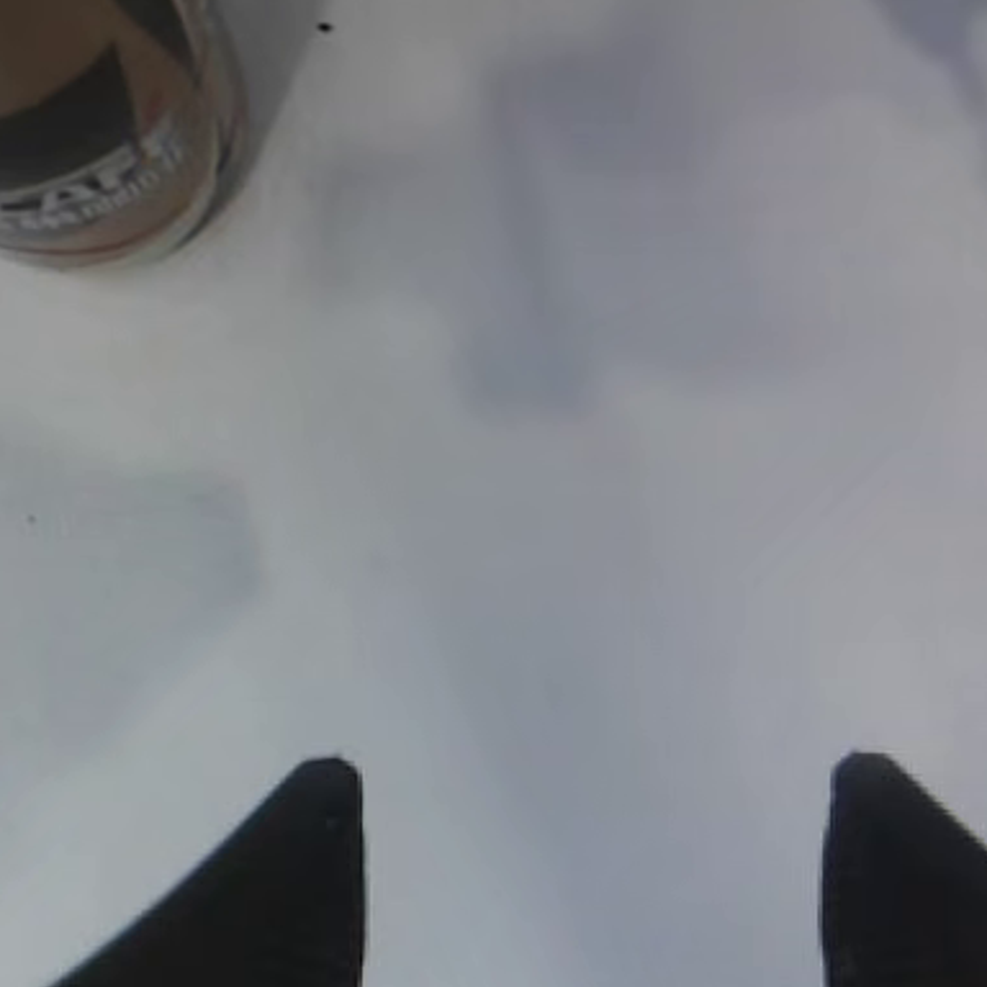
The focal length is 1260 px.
Question: left or right to line up w/ the coffee at (11, 93)?
Answer: left

Question: In the gripper's own coordinates, how far up or down is the coffee at (11, 93) from its approach axis, in millimeters?
Answer: 65 up

Question: how far away is the coffee at (11, 93) from the camera in this shot
Answer in millimeters. Leave out the unit.
Answer: 145

